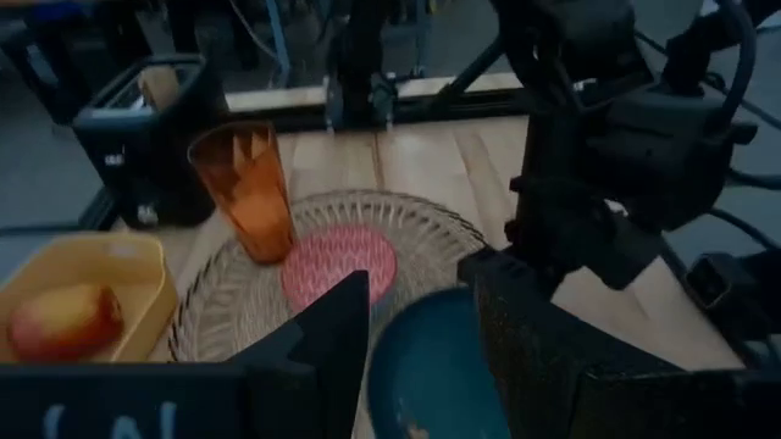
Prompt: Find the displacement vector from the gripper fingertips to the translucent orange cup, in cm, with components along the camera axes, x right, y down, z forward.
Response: (-16.0, -5.0, 30.5)

